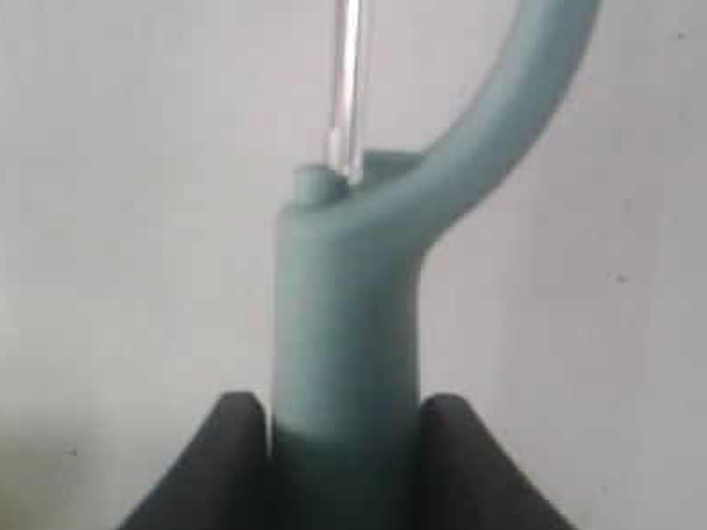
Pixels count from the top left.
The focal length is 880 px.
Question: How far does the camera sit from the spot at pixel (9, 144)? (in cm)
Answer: 17.0

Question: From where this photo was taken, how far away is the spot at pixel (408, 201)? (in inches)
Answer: 4.3

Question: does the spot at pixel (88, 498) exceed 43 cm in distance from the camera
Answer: no

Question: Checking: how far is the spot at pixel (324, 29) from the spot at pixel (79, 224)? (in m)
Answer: 0.061

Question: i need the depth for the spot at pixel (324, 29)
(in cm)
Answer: 16.1

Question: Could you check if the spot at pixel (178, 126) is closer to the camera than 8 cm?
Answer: no

